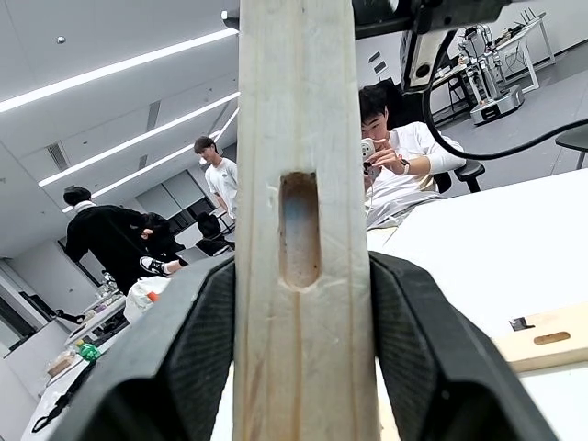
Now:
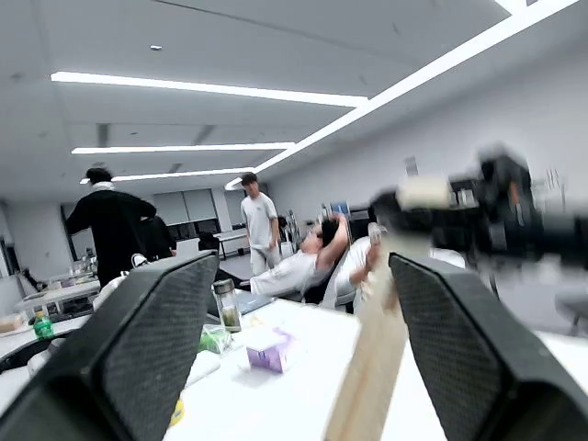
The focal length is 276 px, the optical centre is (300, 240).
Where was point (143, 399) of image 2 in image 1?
on the gripper
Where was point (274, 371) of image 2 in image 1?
hidden
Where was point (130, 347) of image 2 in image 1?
on the gripper
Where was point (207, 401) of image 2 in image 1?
hidden
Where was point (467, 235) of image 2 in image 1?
moved
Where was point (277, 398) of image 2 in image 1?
hidden
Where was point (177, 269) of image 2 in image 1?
on the gripper
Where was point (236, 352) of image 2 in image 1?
hidden
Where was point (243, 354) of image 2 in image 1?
hidden
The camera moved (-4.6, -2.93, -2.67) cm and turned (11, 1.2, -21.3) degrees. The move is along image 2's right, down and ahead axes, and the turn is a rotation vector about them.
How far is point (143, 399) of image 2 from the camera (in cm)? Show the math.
In image 1: it moves with the camera, so can't triangulate
Estimated depth ~ 6.1 cm
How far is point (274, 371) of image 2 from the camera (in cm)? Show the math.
In image 1: hidden, so can't triangulate
Estimated depth ~ 65.7 cm
